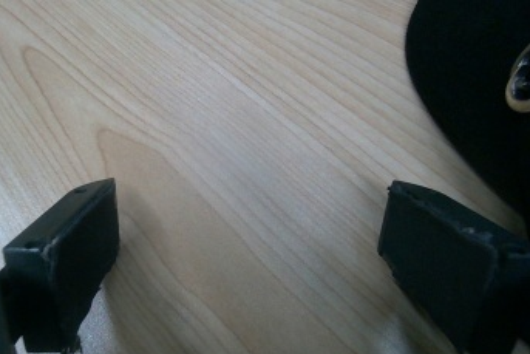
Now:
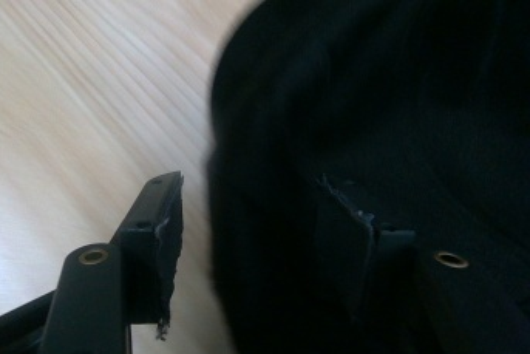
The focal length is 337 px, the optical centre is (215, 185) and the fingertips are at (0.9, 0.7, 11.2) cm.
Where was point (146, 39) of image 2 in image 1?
[309, 24]
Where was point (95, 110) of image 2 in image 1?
[278, 106]
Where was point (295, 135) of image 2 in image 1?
out of view
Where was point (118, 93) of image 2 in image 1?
[300, 86]
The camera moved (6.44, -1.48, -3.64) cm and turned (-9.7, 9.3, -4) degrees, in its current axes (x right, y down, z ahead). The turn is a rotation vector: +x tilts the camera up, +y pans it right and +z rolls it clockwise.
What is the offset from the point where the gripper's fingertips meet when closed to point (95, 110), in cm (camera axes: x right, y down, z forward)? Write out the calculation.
Same point in image 1: (278, 106)
Lens distortion: small
Corrected for the turn = (278, 106) rotated by (9.7, -9.3, 4) degrees = (232, 48)
Shift in x = 232 − 95 = 137 px
Pixels from centre = 232 − 215 = 17 px
Depth = (focal length × move right − pixels from centre × move ahead) ÷ shift = (337 × 6.44 − 17 × (-3.64)) ÷ 137 = (2170.28 − (-61.88)) ÷ 137 = 2232.16 ÷ 137 = 16.3 cm
Right of the camera = (x − centre x) × depth ÷ focal length = (95 − 215) × 16.3 ÷ 337 = -5.8 cm
Down from the camera = (y − centre y) × depth ÷ focal length = (110 − 185) × 16.3 ÷ 337 = -3.6 cm
From the fingertips = (right, down, depth) − fingertips = (-5.8, -3.6, 16.3) − (0.9, 0.7, 11.2) = (-6.7, -4.3, 5.1) cm
Would closing now pinch that exact spot? no
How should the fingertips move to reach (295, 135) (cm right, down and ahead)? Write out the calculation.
Same point in image 1: out of view, so can't triangulate
Depth by eye ≈ 16.9 cm
Right of the camera = (x − centre x) × depth ÷ focal length = (295 − 215) × 16.9 ÷ 337 = 4.0 cm
Down from the camera = (y − centre y) × depth ÷ focal length = (135 − 185) × 16.9 ÷ 337 = -2.5 cm
From the fingertips = (right, down, depth) − fingertips = (4.0, -2.5, 16.9) − (0.9, 0.7, 11.2) = (3.1, -3.2, 5.7) cm
Would closing now pinch that exact spot? no
